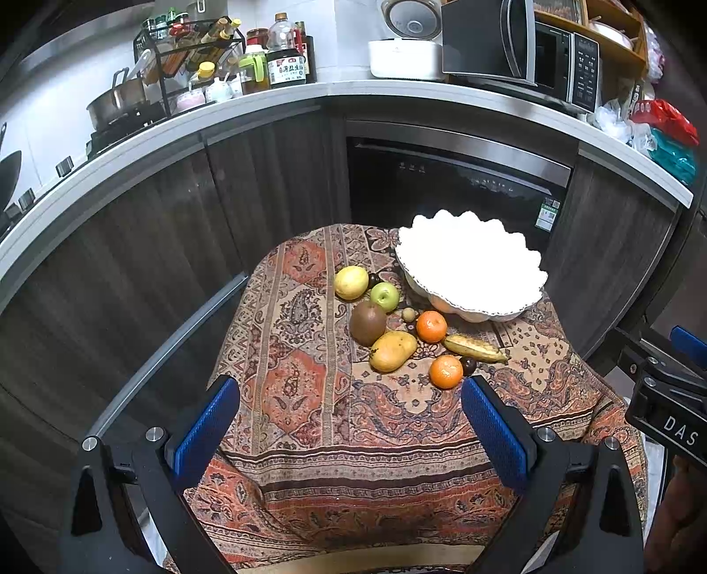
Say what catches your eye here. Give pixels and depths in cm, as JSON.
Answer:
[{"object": "tabletop", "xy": [309, 424], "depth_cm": 31.8}]

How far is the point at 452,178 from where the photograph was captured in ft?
1.939

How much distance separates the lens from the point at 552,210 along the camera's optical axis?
48.1cm

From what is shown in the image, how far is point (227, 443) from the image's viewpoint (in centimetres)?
29.1

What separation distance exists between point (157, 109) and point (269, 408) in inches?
29.10

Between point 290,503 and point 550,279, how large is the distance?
76.3 centimetres

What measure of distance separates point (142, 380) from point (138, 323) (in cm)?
13.6

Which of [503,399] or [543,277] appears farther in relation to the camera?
[543,277]

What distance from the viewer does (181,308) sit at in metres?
0.494

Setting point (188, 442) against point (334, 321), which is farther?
point (334, 321)

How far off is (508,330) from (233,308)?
0.597 m

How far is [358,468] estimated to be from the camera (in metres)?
0.275

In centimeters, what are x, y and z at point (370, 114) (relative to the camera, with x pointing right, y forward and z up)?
(5.4, 58.2, 47.8)

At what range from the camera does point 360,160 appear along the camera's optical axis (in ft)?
2.287

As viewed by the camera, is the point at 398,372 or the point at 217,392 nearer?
the point at 217,392

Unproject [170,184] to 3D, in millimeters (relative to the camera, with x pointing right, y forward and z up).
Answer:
(-314, 369, 202)

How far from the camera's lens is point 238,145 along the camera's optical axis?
45.6 centimetres

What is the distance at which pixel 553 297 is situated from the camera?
2.023ft
